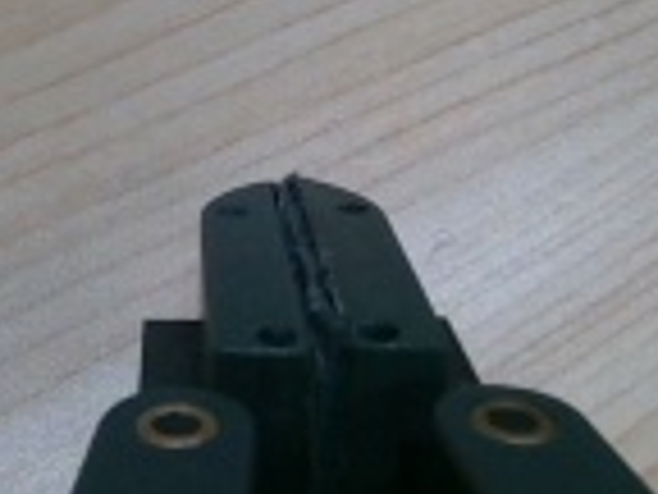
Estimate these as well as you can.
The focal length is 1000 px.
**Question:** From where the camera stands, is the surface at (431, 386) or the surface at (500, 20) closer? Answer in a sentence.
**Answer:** For the surface at (431, 386) versus the surface at (500, 20), closer to the camera is the surface at (431, 386).

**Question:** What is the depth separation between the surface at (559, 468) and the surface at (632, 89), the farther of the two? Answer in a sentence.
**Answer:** Measured from the camera, the surface at (632, 89) sits behind the surface at (559, 468) by 98 millimeters.

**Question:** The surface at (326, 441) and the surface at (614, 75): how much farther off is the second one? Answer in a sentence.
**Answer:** Along the optical axis, the surface at (614, 75) is offset behind the surface at (326, 441) by 88 millimeters.

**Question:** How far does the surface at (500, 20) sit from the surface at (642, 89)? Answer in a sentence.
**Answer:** From the surface at (642, 89) to the surface at (500, 20) it is 25 millimeters.

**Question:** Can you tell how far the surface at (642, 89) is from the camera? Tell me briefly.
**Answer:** The depth of the surface at (642, 89) is 169 millimeters.

